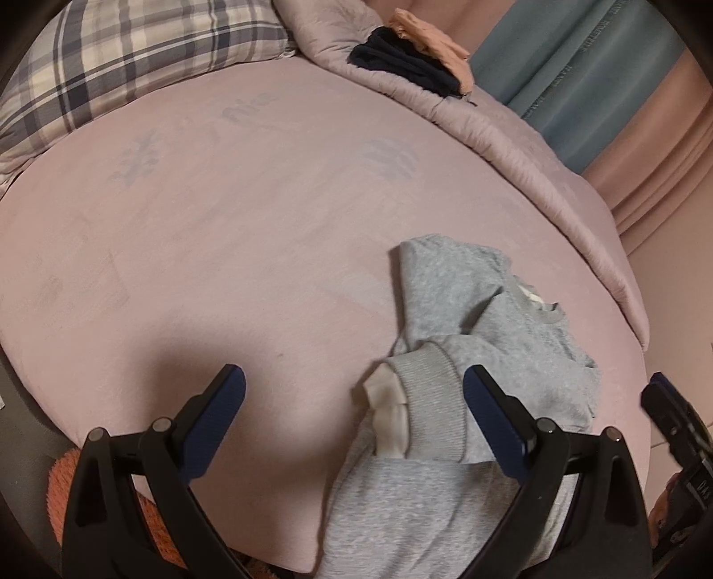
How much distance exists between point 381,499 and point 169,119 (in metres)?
0.456

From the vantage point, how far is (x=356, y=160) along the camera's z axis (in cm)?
33.0

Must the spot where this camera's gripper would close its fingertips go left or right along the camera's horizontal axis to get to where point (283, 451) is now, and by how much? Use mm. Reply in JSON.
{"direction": "left", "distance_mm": 46}

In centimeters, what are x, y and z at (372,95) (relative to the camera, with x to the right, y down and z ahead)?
(3.4, -44.3, 49.6)

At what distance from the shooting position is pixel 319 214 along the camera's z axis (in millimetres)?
254

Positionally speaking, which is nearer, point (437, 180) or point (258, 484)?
point (258, 484)

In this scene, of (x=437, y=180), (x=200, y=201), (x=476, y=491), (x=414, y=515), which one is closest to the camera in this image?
(x=414, y=515)

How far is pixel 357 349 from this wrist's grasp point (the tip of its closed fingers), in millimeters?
72

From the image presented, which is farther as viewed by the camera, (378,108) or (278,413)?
(378,108)

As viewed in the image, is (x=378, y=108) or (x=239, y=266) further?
(x=378, y=108)

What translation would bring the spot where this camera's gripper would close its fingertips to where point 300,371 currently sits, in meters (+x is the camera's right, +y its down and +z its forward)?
(-0.038, 0.018, 0.047)

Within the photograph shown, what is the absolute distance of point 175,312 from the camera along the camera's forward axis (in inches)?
6.22

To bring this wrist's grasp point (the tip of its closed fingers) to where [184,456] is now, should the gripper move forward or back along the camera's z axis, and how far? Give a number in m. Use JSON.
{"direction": "back", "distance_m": 0.073}

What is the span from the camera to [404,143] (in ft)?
1.369

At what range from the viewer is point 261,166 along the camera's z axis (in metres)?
0.257

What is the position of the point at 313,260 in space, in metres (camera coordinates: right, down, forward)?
(-0.036, -0.028, 0.226)

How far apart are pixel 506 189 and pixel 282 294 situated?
563 mm

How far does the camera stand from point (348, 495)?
14.3cm

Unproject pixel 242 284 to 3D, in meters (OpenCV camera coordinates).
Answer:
(-0.085, -0.007, 0.190)

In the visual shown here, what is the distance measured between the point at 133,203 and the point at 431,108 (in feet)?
1.996

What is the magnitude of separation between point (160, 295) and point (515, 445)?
214 millimetres

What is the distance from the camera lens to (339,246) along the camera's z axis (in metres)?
0.244

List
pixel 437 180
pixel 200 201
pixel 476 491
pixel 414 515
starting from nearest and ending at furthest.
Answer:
pixel 414 515
pixel 476 491
pixel 200 201
pixel 437 180

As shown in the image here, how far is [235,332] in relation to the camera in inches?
6.75

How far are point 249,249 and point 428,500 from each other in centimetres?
23.8

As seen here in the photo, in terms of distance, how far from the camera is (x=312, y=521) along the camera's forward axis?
12.8 cm

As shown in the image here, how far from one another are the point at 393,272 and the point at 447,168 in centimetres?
29.8
